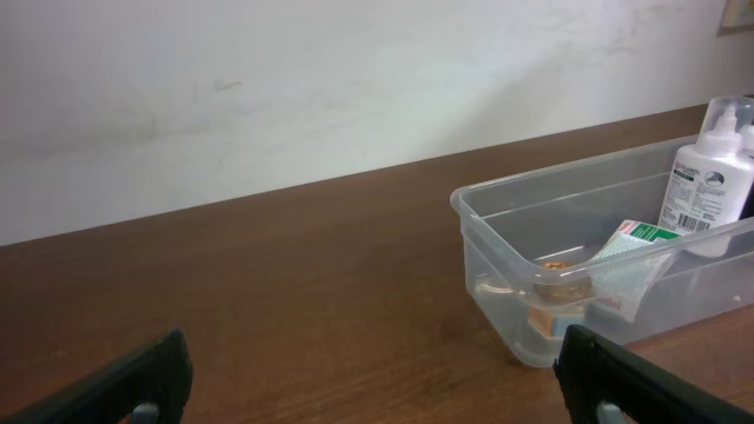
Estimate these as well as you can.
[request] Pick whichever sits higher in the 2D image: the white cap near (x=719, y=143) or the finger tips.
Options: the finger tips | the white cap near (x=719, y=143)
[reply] the white cap near (x=719, y=143)
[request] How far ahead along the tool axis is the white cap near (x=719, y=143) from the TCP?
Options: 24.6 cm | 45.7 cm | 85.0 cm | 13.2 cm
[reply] 24.6 cm
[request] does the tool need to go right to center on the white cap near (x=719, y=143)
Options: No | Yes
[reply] Yes
